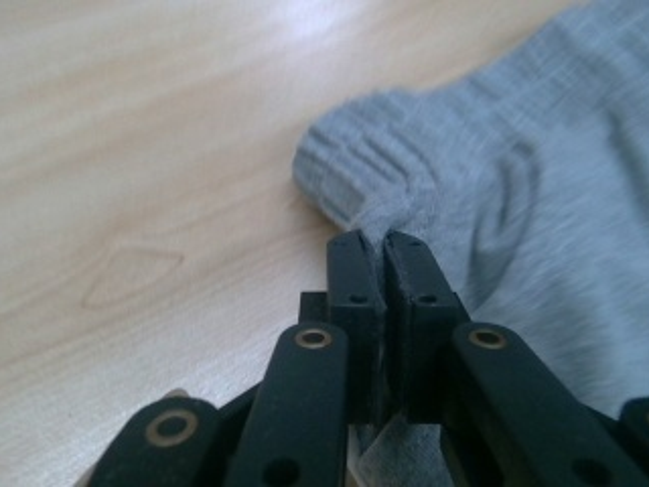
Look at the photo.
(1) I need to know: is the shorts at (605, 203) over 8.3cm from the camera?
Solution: Yep
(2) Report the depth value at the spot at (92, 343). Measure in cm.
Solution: About 12.3cm
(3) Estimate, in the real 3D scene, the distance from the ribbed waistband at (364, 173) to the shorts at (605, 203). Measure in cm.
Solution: About 9.1cm
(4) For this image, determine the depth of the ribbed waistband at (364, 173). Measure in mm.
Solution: About 130mm
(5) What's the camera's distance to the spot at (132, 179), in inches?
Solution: About 5.8in
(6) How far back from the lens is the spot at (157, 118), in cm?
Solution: About 15.9cm
